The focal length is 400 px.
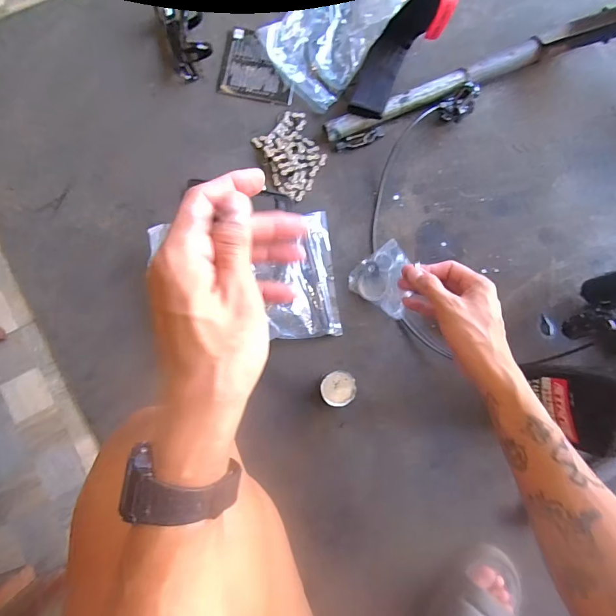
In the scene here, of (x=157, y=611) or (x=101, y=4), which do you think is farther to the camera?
(x=101, y=4)

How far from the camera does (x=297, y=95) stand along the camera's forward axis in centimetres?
69.1

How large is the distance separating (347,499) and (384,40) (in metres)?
0.78

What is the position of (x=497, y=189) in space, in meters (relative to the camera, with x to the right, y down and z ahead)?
(0.336, -0.210, 0.707)

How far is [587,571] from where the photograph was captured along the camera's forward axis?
0.29 m

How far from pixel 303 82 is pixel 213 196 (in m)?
0.56

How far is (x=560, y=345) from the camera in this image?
2.214 ft

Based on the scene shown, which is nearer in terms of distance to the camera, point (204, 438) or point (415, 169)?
point (204, 438)

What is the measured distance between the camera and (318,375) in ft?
2.17

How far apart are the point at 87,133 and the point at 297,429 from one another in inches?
23.78

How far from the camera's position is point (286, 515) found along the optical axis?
24.46 inches

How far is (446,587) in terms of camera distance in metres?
0.59

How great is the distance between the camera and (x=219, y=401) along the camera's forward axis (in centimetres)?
21.0

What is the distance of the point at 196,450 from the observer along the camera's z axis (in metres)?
0.21

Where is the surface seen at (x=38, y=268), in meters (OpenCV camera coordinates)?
(-0.431, -0.063, 0.636)

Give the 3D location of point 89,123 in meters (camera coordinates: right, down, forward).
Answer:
(-0.366, -0.310, 0.668)

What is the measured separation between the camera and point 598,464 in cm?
64.7

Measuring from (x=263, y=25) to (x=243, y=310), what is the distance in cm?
69.1

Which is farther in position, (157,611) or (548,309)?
(548,309)

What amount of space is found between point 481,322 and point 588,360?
428 millimetres

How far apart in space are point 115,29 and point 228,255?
65.9 centimetres
